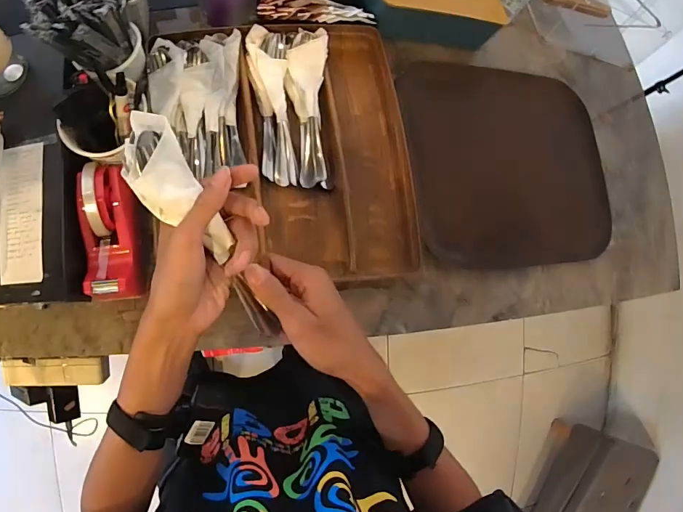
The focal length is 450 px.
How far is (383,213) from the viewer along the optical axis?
1.991ft

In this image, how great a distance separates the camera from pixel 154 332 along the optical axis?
315 mm

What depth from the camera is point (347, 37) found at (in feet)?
2.044

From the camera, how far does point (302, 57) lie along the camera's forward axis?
0.554 m

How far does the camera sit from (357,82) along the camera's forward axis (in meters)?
0.623

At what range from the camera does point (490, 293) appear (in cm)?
64.2

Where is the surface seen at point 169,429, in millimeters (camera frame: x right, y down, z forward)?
(-139, 148, 337)

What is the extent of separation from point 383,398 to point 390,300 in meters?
0.240

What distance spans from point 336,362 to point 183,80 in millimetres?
405

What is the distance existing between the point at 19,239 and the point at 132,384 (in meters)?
0.242

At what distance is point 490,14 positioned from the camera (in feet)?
1.955

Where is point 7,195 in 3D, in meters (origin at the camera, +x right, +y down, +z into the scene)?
(-0.372, -0.077, 0.402)

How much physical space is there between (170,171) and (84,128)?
0.209 m

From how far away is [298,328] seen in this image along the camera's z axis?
1.116 feet

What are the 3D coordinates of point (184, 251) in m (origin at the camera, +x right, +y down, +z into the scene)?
(-0.112, -0.004, 0.306)

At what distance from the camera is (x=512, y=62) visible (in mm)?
705
